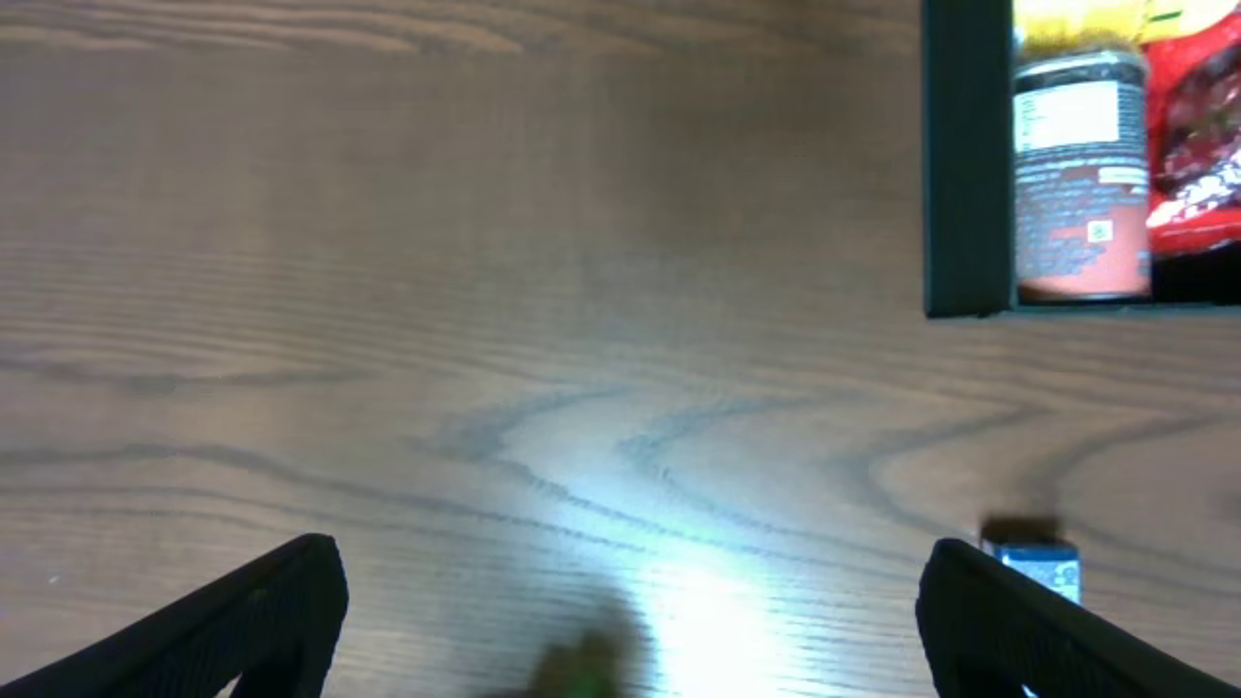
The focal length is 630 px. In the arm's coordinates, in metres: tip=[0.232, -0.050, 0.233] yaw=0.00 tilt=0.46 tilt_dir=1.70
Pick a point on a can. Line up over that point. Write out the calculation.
Can: at (1079, 94)
Spot straight below the gripper: (651, 409)
Gap right in the image ≈ 0.178 m
Gap up in the image ≈ 0.140 m
Image right, in the arm's axes = (cos(yaw), sin(yaw)) = (cos(0.00), sin(0.00)) = (1.000, 0.000)
Image up, in the arm's axes = (-sin(yaw), cos(yaw)) = (0.000, 1.000)
Move = gap right × image right + gap up × image up = 0.178 × (1.000, 0.000) + 0.140 × (0.000, 1.000) = (0.178, 0.140) m
Target = tip + move = (0.232, -0.050) + (0.178, 0.140) = (0.410, 0.090) m
Length of the move = √(0.178² + 0.140²) = 0.226 m
Lined up before the move (within 0.02 m)? 0.226 ≥ 0.02, so no
